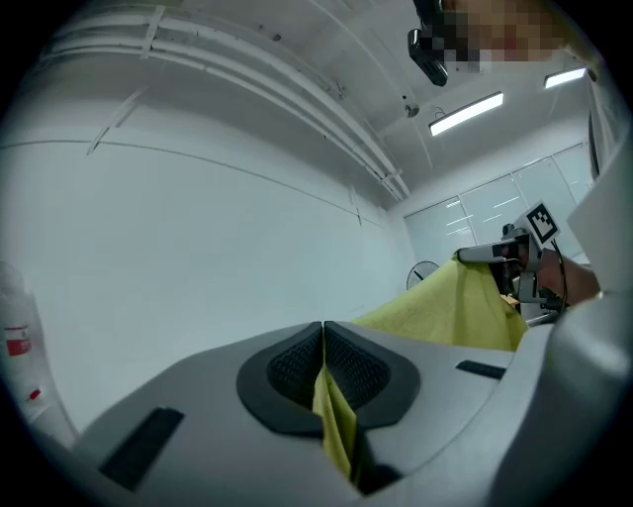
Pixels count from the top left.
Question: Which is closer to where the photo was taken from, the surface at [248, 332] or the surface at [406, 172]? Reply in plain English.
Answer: It looks like the surface at [248, 332] is nearer.

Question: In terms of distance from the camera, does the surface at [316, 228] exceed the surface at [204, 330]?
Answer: yep

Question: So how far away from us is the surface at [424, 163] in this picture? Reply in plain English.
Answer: I'd say 2.31 m.

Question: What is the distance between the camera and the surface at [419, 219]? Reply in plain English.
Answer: Around 2.38 m.

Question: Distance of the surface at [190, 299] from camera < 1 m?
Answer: yep

